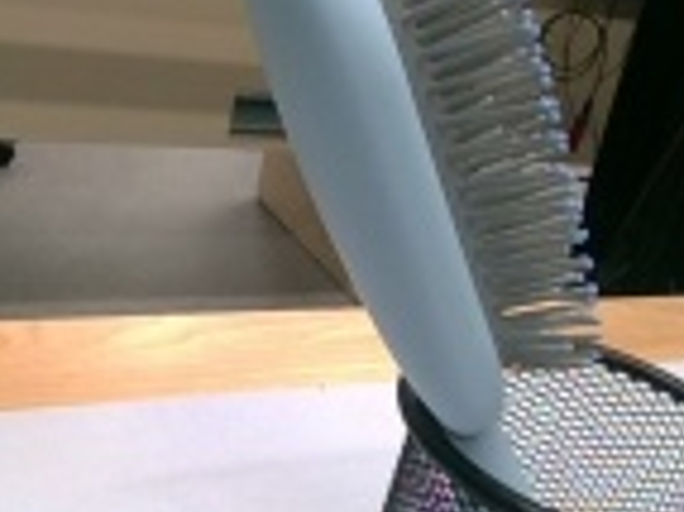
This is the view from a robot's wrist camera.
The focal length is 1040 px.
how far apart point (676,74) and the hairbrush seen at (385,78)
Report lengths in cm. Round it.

approx 138 cm

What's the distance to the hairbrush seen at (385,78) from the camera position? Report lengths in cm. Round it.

About 16 cm.

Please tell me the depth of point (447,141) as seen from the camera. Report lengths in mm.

Close to 170 mm.

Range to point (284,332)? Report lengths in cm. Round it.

The camera is 48 cm from point (284,332).

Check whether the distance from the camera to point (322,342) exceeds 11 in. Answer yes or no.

Yes

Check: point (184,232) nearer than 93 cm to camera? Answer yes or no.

No

